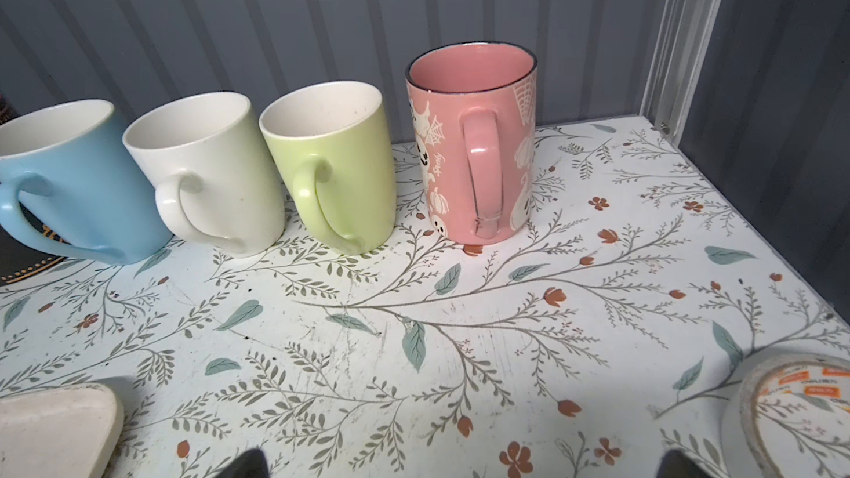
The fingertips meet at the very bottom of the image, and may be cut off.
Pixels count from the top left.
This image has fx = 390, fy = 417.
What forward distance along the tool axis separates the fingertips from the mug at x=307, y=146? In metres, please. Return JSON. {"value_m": 0.171}
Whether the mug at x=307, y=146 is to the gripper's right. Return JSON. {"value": false}
